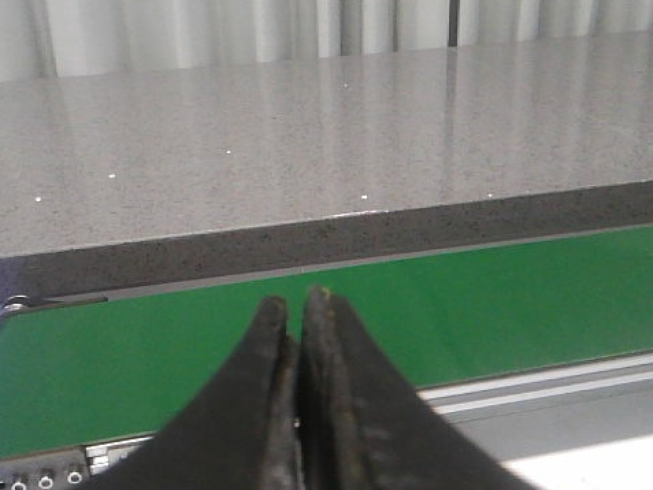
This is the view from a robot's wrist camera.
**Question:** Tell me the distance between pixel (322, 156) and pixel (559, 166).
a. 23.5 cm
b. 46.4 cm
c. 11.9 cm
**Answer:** a.

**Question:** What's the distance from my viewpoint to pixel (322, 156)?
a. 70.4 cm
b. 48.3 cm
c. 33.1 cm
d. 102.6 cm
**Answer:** a.

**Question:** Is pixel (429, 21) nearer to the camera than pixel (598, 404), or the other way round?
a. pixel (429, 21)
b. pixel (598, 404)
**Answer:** b.

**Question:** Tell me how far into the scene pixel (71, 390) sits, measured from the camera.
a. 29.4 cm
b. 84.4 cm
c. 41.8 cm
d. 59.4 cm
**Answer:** c.

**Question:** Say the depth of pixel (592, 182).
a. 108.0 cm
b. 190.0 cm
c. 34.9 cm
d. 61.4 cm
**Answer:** d.

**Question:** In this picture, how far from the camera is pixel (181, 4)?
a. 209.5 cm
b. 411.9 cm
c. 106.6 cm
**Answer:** c.

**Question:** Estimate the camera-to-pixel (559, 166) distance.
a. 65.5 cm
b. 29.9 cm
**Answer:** a.

